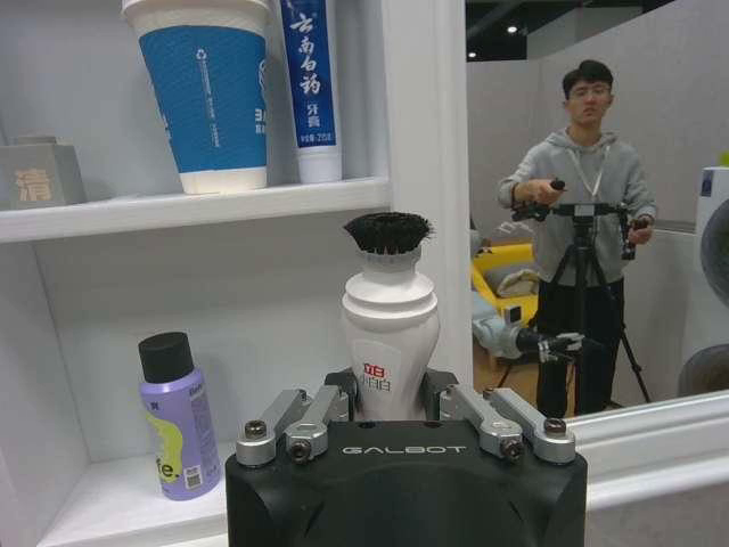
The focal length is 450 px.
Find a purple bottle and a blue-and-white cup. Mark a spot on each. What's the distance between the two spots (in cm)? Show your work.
Purple bottle: at (177, 414), depth ~ 31.3 cm
Blue-and-white cup: at (211, 90), depth ~ 25.7 cm
Offset across the image ~ 20.8 cm
Depth offset = 31.3 - 25.7 = 5.6 cm
Distance = sqrt(offset across the image**2 + depth offset**2) = sqrt(20.8**2 + 5.6**2) = 21.5 cm
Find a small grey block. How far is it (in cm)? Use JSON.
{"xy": [42, 171], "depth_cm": 28.9}
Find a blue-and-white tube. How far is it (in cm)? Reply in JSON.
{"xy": [310, 86], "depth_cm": 29.3}
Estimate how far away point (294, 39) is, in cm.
28.8
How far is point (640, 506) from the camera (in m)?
0.338
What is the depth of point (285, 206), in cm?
28.2
